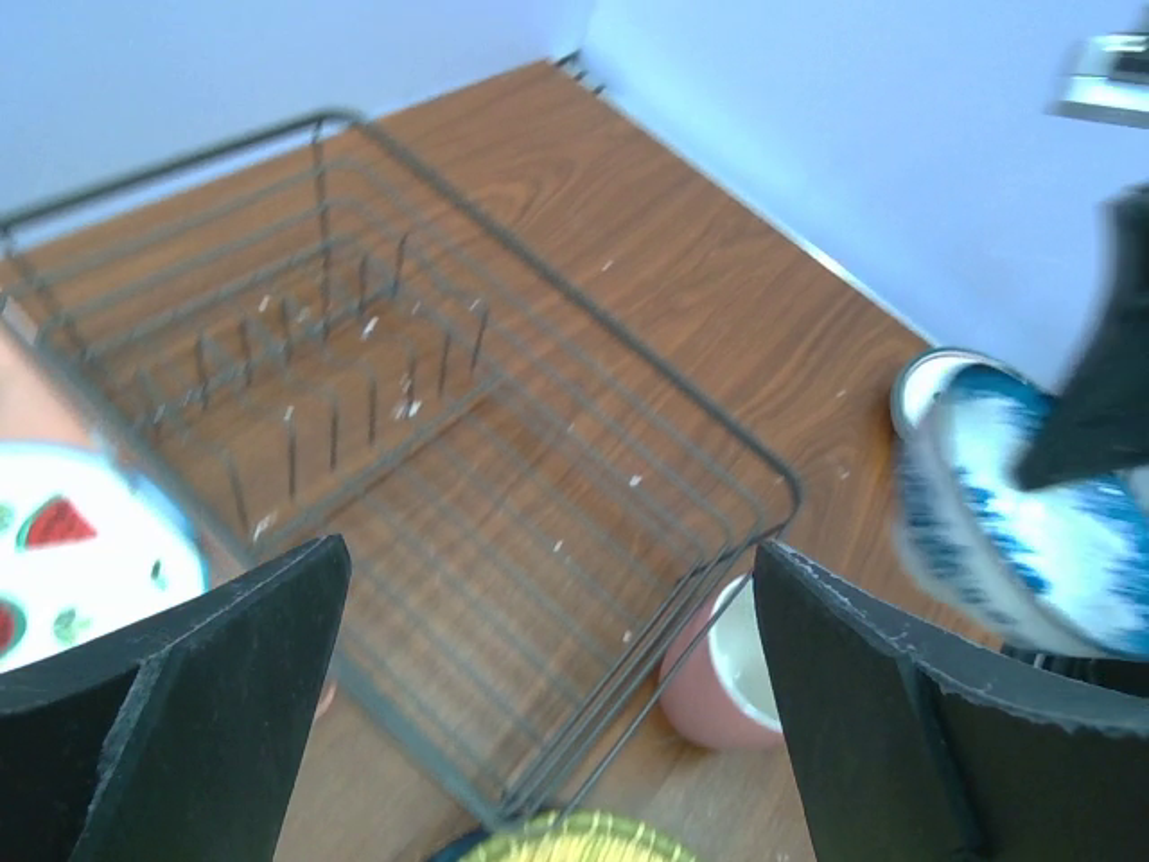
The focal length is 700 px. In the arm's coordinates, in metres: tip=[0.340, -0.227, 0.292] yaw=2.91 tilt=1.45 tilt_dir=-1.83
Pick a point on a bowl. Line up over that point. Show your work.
Bowl: at (1083, 537)
Going straight down, the gripper lands at: (437, 773)
Error right in the image ≈ 0.230 m
Error up in the image ≈ 0.059 m
Image right, in the arm's axes = (cos(yaw), sin(yaw)) = (cos(2.91), sin(2.91)) = (-0.973, 0.230)
Image up, in the arm's axes = (-sin(yaw), cos(yaw)) = (-0.230, -0.973)
Move = error right * image right + error up * image up = 0.230 * (-0.973, 0.230) + 0.059 * (-0.230, -0.973) = (-0.237, -0.005) m
Target = tip + move = (0.340, -0.227) + (-0.237, -0.005) = (0.103, -0.232) m
Distance to move = sqrt((-0.237)^2 + (-0.005)^2) = 0.237 m
Lined up before the move (within 0.02 m)? 0.237 >= 0.02, so no
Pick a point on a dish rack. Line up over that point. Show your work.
Dish rack: at (320, 345)
Going straight down, the gripper lands at: (437, 773)
Error right in the image ≈ -0.115 m
Error up in the image ≈ 0.277 m
Image right, in the arm's axes = (cos(yaw), sin(yaw)) = (cos(2.91), sin(2.91)) = (-0.973, 0.230)
Image up, in the arm's axes = (-sin(yaw), cos(yaw)) = (-0.230, -0.973)
Move = error right * image right + error up * image up = -0.115 * (-0.973, 0.230) + 0.277 * (-0.230, -0.973) = (0.048, -0.296) m
Target = tip + move = (0.340, -0.227) + (0.048, -0.296) = (0.388, -0.523) m
Distance to move = sqrt(0.048^2 + (-0.296)^2) = 0.300 m
Lined up before the move (within 0.02 m)? 0.300 >= 0.02, so no
